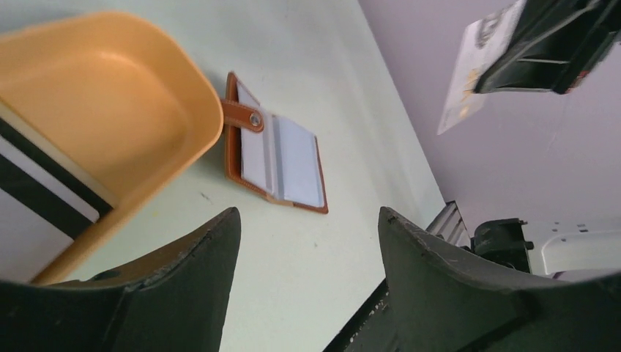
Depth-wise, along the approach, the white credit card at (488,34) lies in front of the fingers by 108 millimeters.
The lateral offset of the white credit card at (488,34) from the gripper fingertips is 110 millimeters to the right.
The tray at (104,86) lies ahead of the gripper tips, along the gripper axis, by 104 millimeters.
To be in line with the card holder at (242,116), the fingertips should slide 53 millimeters to the left.
